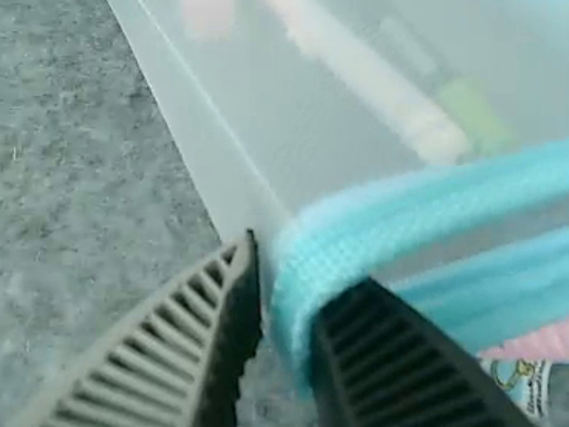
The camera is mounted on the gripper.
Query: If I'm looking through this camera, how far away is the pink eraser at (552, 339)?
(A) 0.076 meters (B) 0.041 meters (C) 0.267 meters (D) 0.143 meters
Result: (D) 0.143 meters
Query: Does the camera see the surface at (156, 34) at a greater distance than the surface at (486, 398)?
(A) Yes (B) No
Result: (A) Yes
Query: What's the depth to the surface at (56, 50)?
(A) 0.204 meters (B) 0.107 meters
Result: (A) 0.204 meters
